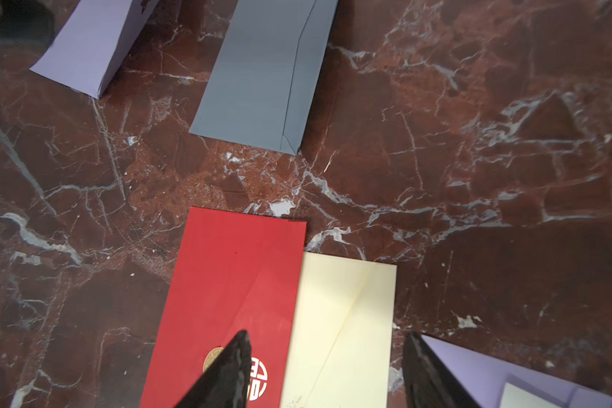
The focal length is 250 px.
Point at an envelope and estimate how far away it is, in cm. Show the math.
Location: (336, 378)
Endpoints: (291, 334), (390, 346)
Apparent size = √((390 - 291)² + (346 - 334)²) = 100 px
Physical size ≈ 7.2 cm
Depth = focal length × physical size / apparent size = 250 × 7.2 / 100 = 18.0 cm
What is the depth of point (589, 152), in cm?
18.3
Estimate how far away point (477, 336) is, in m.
0.167
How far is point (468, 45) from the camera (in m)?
0.216
